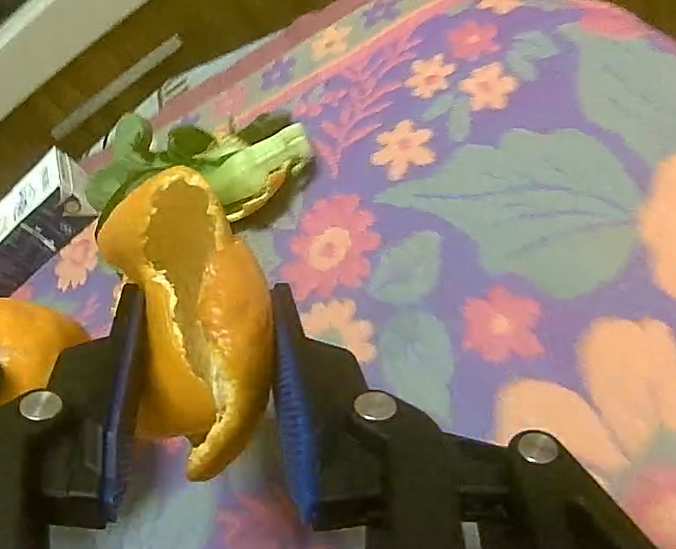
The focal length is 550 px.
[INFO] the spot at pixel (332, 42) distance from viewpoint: 12 inches
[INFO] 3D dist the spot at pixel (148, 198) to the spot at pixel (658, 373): 6 inches
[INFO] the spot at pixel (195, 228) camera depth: 4 inches
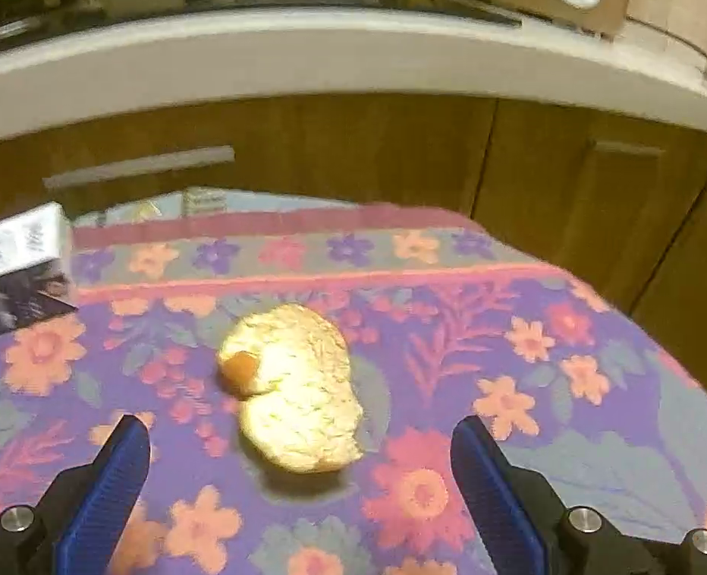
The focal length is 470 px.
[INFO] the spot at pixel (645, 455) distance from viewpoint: 7 inches
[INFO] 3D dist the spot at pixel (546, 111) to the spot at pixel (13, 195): 18 inches
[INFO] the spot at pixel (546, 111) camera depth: 15 inches
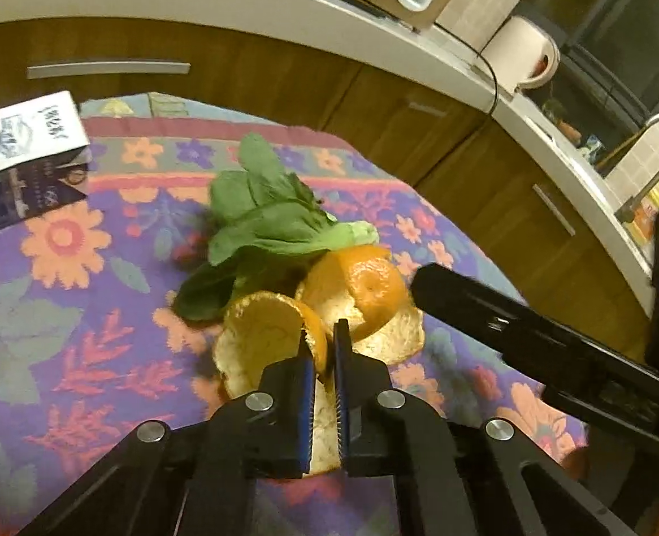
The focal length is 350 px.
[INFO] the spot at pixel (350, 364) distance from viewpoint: 4 inches
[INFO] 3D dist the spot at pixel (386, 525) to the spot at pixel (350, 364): 4 inches
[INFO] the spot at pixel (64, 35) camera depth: 6 inches
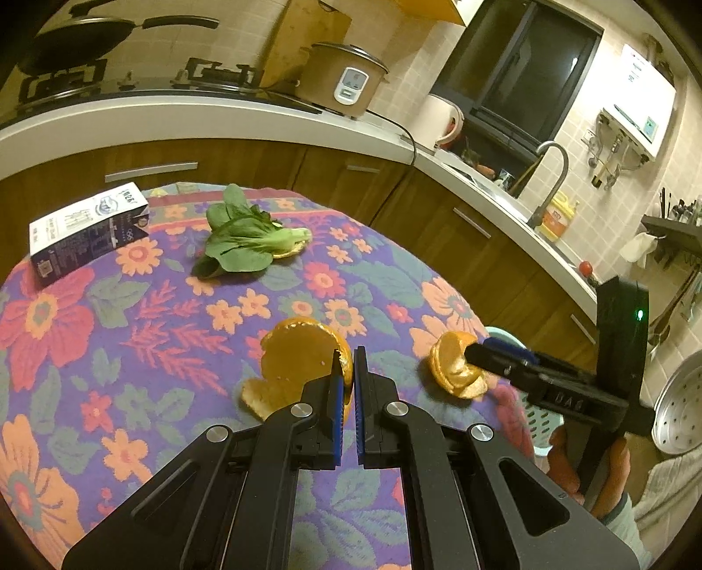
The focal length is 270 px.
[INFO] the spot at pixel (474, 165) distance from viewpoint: 47 inches
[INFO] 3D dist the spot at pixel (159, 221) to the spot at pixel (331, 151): 16 inches
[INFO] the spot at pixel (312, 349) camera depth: 5 inches
